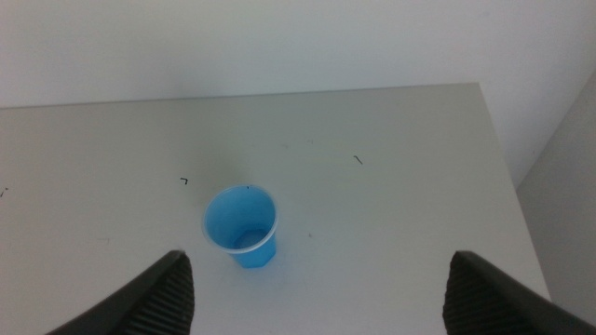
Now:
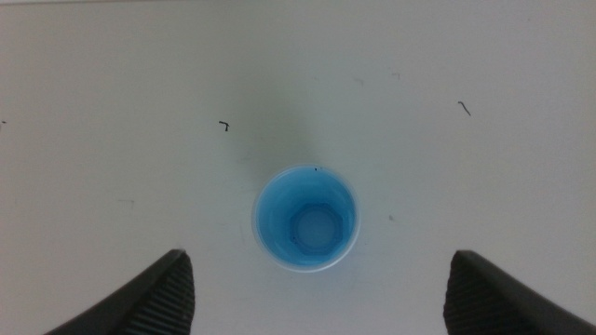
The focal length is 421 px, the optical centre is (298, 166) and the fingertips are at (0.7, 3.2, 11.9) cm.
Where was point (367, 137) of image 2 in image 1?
[291, 182]
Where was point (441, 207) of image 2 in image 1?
[350, 226]
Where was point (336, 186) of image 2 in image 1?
[264, 202]
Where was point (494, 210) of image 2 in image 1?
[389, 227]
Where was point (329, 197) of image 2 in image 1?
[262, 221]
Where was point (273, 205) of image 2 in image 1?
[218, 221]
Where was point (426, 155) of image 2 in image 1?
[334, 192]
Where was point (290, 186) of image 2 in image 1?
[231, 207]
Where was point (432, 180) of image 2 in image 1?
[340, 208]
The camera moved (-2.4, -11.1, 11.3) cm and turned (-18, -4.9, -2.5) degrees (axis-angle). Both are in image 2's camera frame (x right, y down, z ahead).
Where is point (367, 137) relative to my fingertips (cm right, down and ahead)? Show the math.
Match in image 1: (291, 182)
Lens distortion: small
Without the rotation = (291, 182) rotated by (18, 4.9, 2.5) degrees = (330, 47)
Shift in y = 47 - 137 = -90 px
Pixels from centre = 47 - 166 = -119 px
Depth = (focal length × move down - pixels from centre × move ahead) / shift = (421 × (-11.1) - (-119) × 11.3) / (-90) = (-4673.1 - (-1344.7)) / (-90) = -3328.4 / (-90) = 37.0 cm
Right of the camera = (x - centre x) × depth / focal length = (367 - 298) × 37.0 / 421 = 6.1 cm
Down from the camera = (y - centre y) × depth / focal length = (137 - 166) × 37.0 / 421 = -2.5 cm
Offset = (right, down, depth) - fingertips = (6.1, -2.5, 37.0) - (0.7, 3.2, 11.9) = (5.4, -5.7, 25.1) cm
Between the fingers? no
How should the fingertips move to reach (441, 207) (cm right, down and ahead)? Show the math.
Match in image 1: (350, 226)
Lens distortion: small
Without the rotation = (350, 226) rotated by (18, 4.9, 2.5) degrees = (388, 96)
Shift in y = 96 - 207 = -111 px
Pixels from centre = 96 - 166 = -70 px
Depth = (focal length × move down - pixels from centre × move ahead) / shift = (421 × (-11.1) - (-70) × 11.3) / (-111) = (-4673.1 - (-791)) / (-111) = -3882.1 / (-111) = 35.0 cm
Right of the camera = (x - centre x) × depth / focal length = (441 - 298) × 35.0 / 421 = 11.9 cm
Down from the camera = (y - centre y) × depth / focal length = (207 - 166) × 35.0 / 421 = 3.4 cm
Offset = (right, down, depth) - fingertips = (11.9, 3.4, 35.0) - (0.7, 3.2, 11.9) = (11.2, 0.2, 23.1) cm
Between the fingers? no
